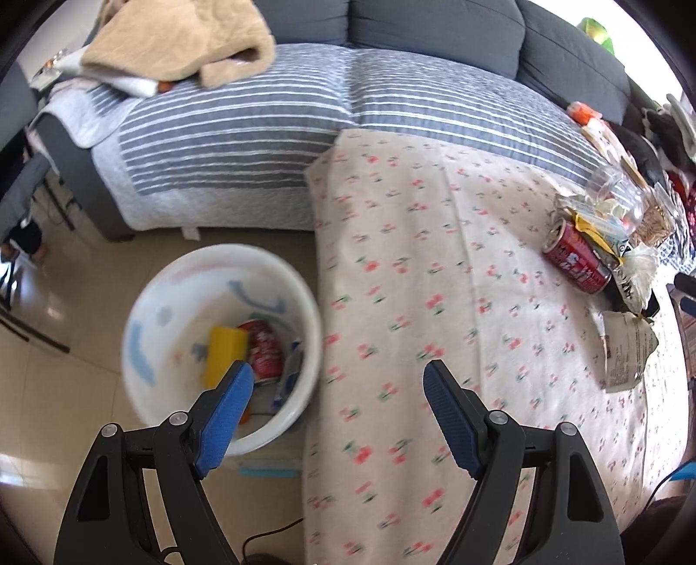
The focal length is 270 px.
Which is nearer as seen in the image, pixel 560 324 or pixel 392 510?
pixel 392 510

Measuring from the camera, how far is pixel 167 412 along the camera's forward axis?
0.588ft

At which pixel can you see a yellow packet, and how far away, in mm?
(224,354), 292 mm

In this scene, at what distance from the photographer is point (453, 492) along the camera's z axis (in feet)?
0.431

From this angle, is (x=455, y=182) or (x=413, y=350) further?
(x=455, y=182)

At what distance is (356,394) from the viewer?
6.78 inches

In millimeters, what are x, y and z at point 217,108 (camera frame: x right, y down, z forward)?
(-188, -285, 306)

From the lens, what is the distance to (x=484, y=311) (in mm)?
198

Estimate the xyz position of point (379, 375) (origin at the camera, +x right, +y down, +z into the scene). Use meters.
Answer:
(0.027, 0.056, 0.178)

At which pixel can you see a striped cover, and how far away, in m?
[304,126], 0.329 m

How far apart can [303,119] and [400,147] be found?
0.480 feet

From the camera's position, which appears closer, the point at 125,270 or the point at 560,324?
the point at 560,324

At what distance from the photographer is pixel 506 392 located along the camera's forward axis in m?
0.166

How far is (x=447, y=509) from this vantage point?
4.93 inches

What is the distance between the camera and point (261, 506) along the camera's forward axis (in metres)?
0.353

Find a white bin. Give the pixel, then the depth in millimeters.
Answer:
(173, 304), 235 millimeters

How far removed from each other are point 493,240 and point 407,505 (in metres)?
0.247

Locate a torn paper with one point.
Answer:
(624,352)

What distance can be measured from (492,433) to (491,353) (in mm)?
140

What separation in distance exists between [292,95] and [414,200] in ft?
0.807

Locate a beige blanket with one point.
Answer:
[173,39]

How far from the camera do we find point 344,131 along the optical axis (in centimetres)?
31.5

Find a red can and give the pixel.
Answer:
[576, 258]
